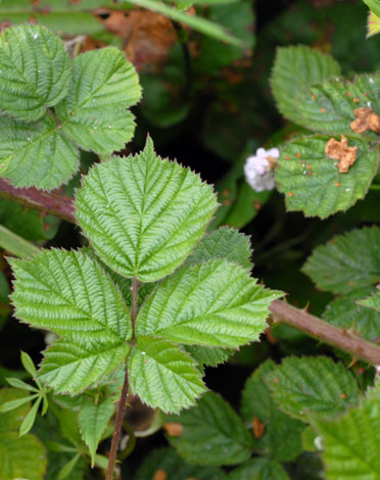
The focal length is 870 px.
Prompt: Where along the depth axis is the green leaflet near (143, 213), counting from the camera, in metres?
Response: 0.347 m.

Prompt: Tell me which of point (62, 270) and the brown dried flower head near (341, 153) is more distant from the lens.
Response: The brown dried flower head near (341, 153).

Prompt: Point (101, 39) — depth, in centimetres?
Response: 51.1 cm.

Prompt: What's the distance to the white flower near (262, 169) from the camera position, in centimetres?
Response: 44.1 cm.

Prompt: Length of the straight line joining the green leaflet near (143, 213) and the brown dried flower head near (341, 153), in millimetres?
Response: 112 mm.

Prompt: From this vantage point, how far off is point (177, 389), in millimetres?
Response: 328 mm.

